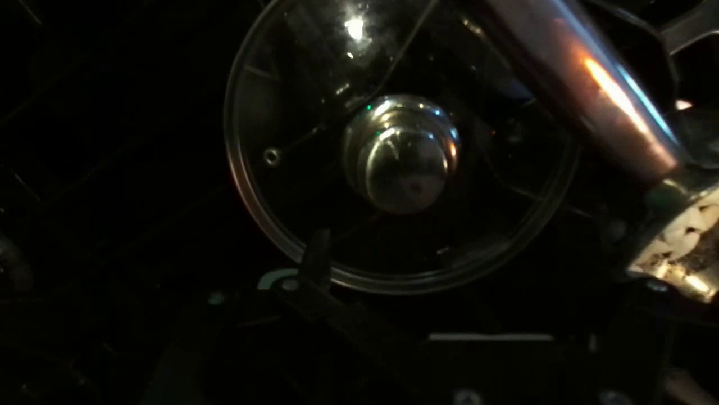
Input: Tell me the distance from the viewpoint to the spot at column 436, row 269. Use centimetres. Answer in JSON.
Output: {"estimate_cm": 29.0}
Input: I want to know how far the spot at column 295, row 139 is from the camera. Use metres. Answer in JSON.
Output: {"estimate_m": 0.258}
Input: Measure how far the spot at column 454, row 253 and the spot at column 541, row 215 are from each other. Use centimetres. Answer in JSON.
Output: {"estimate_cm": 6.2}
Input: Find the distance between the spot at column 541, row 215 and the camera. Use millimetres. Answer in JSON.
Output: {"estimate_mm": 258}
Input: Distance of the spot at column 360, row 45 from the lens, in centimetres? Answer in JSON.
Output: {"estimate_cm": 23.4}
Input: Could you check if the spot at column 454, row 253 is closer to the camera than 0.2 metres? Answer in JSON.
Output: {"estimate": false}
